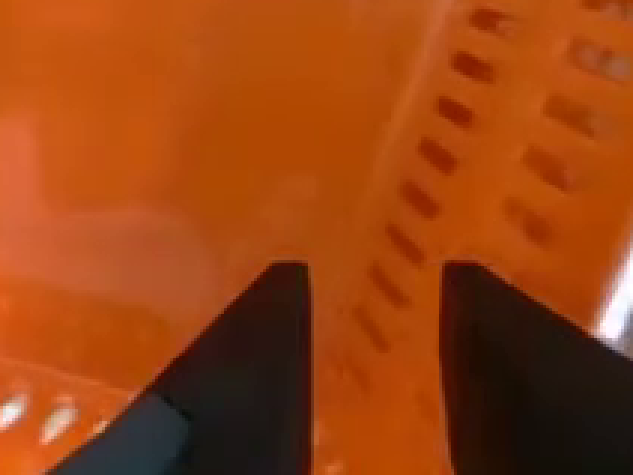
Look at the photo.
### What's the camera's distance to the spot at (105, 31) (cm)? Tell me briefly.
Depth: 17cm.

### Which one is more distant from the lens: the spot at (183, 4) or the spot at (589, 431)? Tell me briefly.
the spot at (183, 4)

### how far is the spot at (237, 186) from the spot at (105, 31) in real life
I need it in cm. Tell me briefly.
4cm or so.

